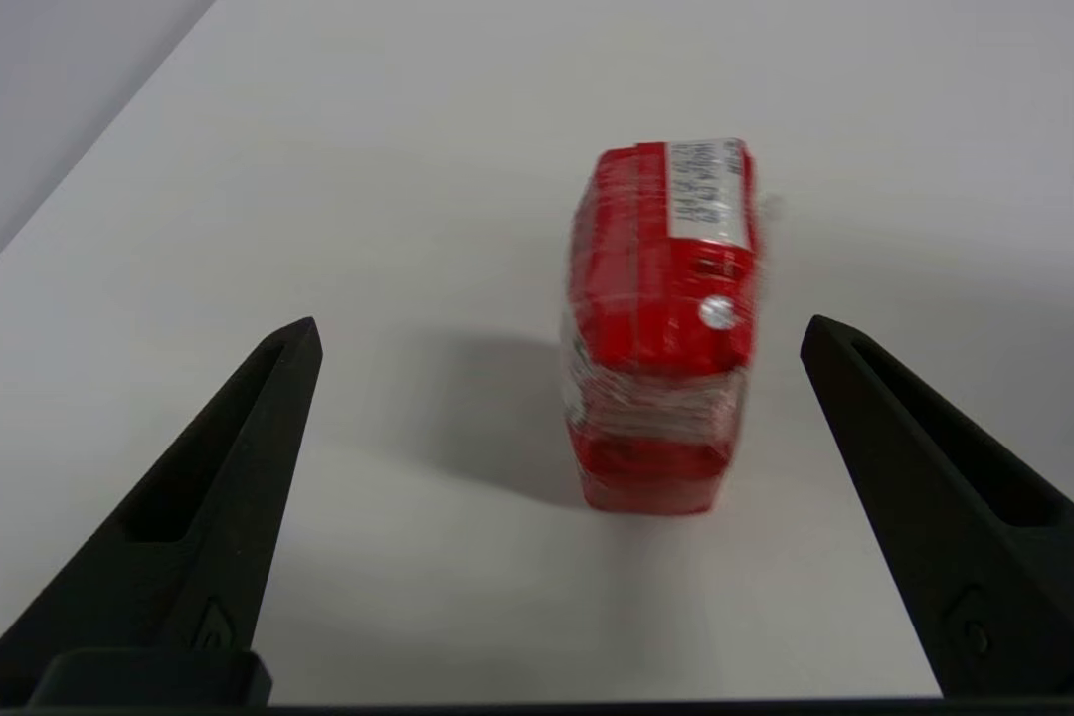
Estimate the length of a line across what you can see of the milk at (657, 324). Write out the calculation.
Physical span ≈ 3.3 cm
Opposite edges: (563, 319), (755, 330)
Span in the image = √((755 - 563)² + (330 - 319)²) = 192 px
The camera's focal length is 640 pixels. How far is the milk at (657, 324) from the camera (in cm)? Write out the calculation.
Depth = focal length × physical span / span in the image = 640 × 3.3 / 192 = 11.0 cm
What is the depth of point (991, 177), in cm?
21.0
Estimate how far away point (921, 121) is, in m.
0.226
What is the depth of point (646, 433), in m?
0.125
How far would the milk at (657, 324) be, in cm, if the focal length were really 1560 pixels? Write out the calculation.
Depth = focal length × physical span / span in the image = 1560 × 3.3 / 192 = 26.8 cm
